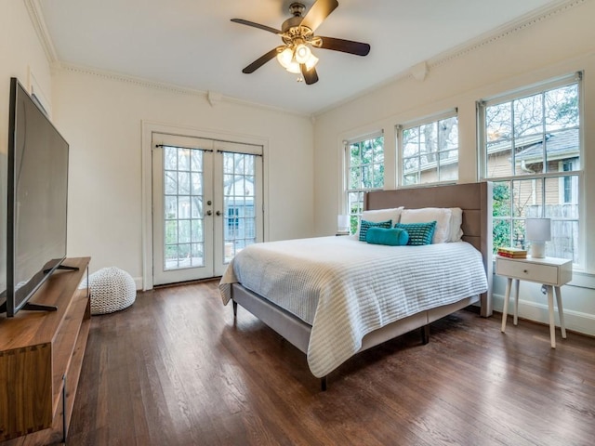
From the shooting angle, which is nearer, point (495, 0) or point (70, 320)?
point (70, 320)

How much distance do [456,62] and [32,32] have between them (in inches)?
158

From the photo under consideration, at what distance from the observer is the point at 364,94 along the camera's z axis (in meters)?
4.14

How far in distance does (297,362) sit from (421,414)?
811 millimetres

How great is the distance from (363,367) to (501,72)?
2.97m

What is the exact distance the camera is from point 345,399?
5.24 ft

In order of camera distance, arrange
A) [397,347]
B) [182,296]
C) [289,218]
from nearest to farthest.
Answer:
[397,347]
[182,296]
[289,218]

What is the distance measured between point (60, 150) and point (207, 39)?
5.53ft

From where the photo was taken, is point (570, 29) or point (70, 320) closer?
point (70, 320)

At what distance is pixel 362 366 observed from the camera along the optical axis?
1.93m

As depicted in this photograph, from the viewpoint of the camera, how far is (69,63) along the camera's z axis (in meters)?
3.24

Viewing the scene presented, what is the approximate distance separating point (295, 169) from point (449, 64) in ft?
8.65

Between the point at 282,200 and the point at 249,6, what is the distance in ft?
9.48

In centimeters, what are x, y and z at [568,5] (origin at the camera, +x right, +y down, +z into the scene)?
(220, -177, 235)

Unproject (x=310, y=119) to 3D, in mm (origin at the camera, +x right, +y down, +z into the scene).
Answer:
(239, -1841, 5148)

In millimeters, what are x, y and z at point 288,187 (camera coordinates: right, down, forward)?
(-151, -611, 4945)

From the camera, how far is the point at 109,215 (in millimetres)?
3533

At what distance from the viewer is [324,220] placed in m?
4.98

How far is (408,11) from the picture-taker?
244 cm

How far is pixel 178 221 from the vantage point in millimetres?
3975

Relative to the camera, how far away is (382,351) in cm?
214

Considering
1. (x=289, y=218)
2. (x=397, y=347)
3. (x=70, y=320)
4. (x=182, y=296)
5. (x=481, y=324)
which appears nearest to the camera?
(x=70, y=320)

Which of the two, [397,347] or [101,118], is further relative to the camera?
[101,118]
